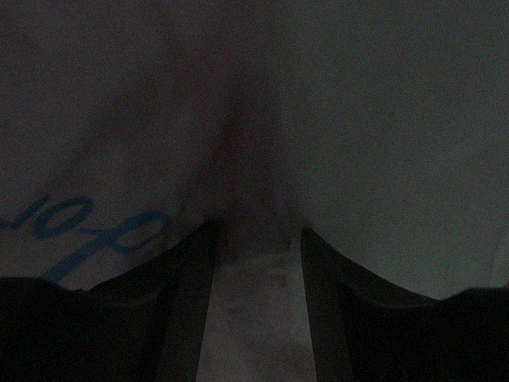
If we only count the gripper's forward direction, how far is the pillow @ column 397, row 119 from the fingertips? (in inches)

0.7 in.

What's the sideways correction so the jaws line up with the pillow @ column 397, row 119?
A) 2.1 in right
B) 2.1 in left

A) 2.1 in right

